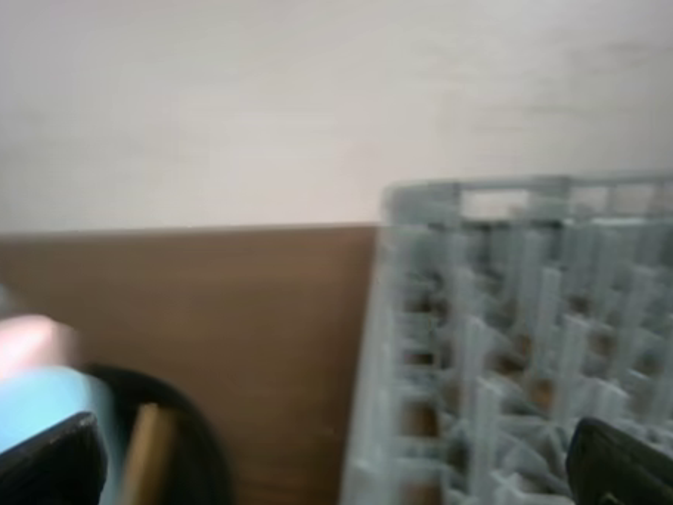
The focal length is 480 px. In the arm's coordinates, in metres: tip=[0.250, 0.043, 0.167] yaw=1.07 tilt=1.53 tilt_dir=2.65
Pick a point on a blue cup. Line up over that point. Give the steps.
Blue cup: pixel (14, 411)
Going straight down, the gripper lands: below the picture
Offset right in the picture ≈ -0.190 m
Offset up in the picture ≈ 0.128 m
Picture right, in the arm's axes = (cos(yaw), sin(yaw)) = (cos(1.07), sin(1.07)) = (0.480, 0.877)
Picture up, in the arm's axes = (-sin(yaw), cos(yaw)) = (-0.877, 0.480)
Move = offset right × picture right + offset up × picture up = -0.190 × (0.480, 0.877) + 0.128 × (-0.877, 0.480) = (-0.203, -0.105) m
New position = tip + move = (0.250, 0.043) + (-0.203, -0.105) = (0.047, -0.062) m
Distance to move = √((-0.203)² + (-0.105)²) = 0.229 m
Lined up before moving (within 0.02 m)? 0.229 ≥ 0.02, so no
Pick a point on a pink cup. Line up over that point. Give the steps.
Pink cup: pixel (19, 344)
Going straight down, the gripper lands: below the picture
Offset right in the picture ≈ -0.224 m
Offset up in the picture ≈ 0.190 m
Picture right, in the arm's axes = (cos(yaw), sin(yaw)) = (cos(1.07), sin(1.07)) = (0.480, 0.877)
Picture up, in the arm's axes = (-sin(yaw), cos(yaw)) = (-0.877, 0.480)
Move = offset right × picture right + offset up × picture up = -0.224 × (0.480, 0.877) + 0.190 × (-0.877, 0.480) = (-0.274, -0.105) m
New position = tip + move = (0.250, 0.043) + (-0.274, -0.105) = (-0.024, -0.062) m
Distance to move = √((-0.274)² + (-0.105)²) = 0.293 m
Lined up before moving (within 0.02 m)? 0.293 ≥ 0.02, so no
